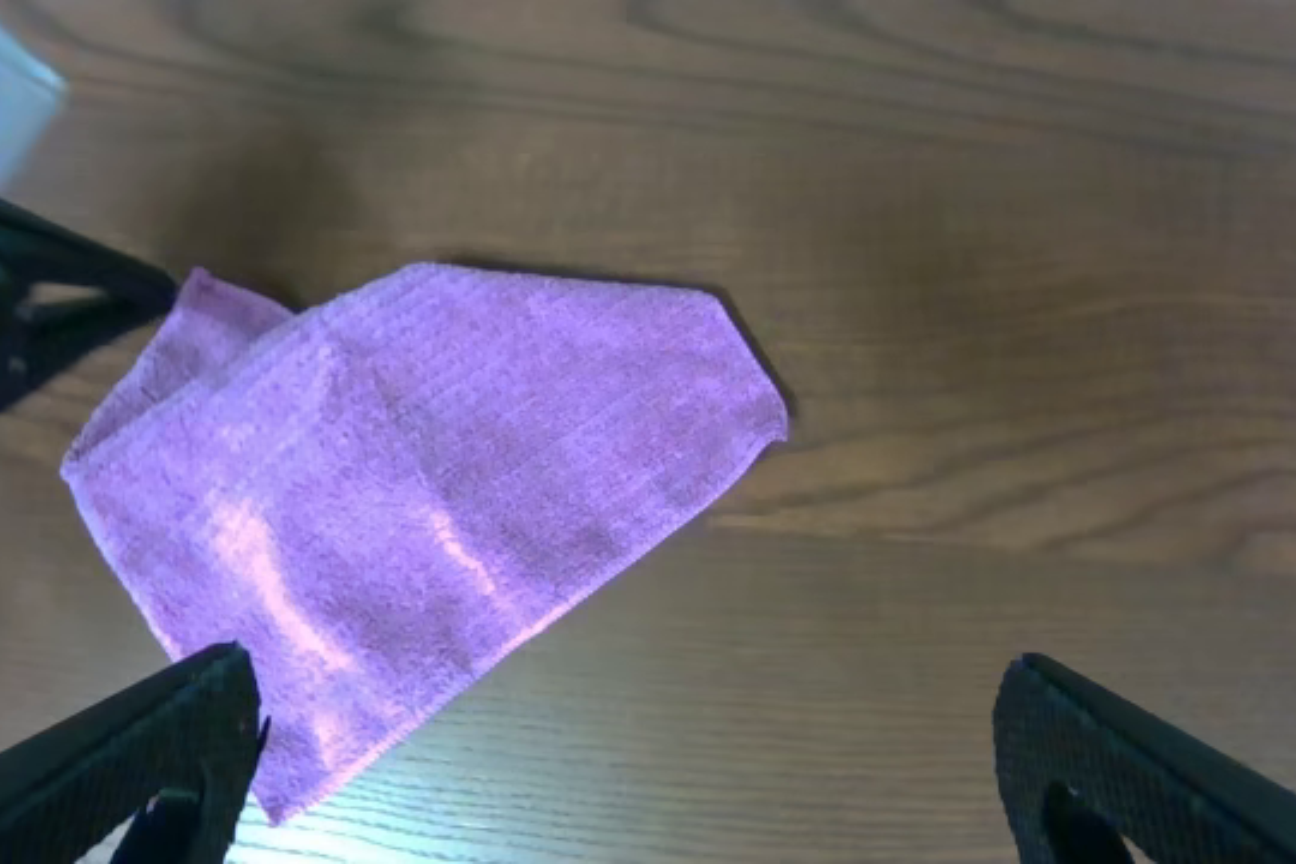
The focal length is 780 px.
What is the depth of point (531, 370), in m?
0.343
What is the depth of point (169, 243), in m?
0.382
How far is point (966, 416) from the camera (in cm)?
34.5
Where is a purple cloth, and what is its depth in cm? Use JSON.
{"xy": [373, 471], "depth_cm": 32.5}
